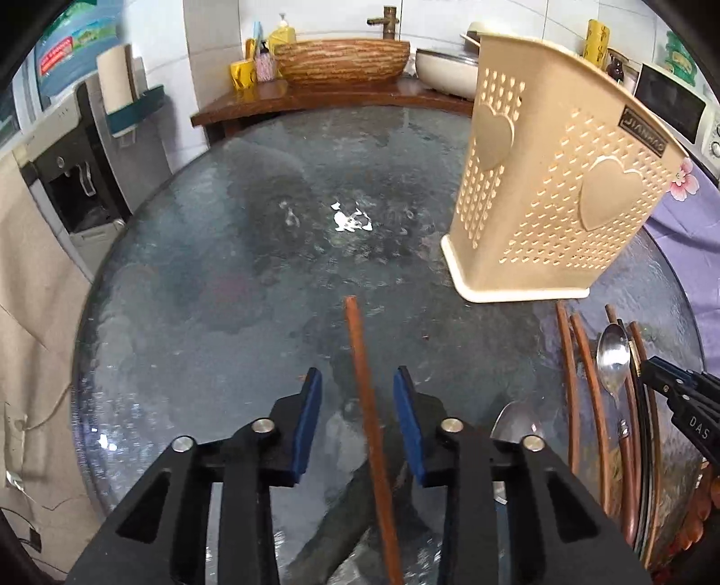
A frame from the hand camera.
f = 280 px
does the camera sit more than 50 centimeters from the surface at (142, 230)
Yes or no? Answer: no
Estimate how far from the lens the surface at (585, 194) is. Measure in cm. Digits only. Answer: 9.5
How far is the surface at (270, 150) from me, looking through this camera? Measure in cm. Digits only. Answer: 30.7
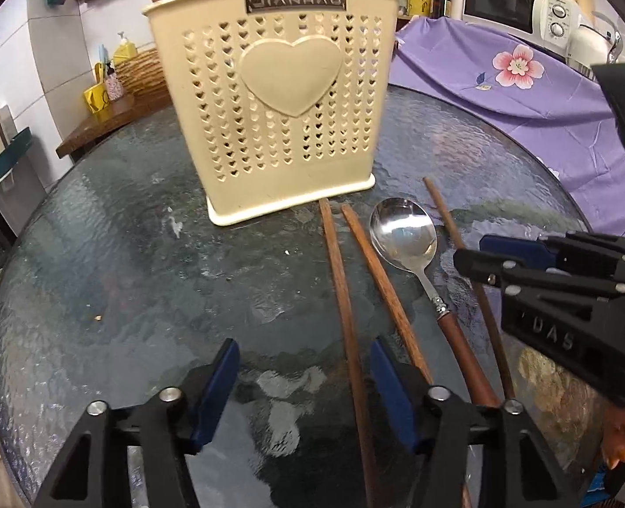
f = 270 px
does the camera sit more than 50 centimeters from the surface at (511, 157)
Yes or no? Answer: no
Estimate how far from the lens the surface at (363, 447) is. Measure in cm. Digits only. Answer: 9.5
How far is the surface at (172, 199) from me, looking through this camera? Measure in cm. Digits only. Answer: 21.6
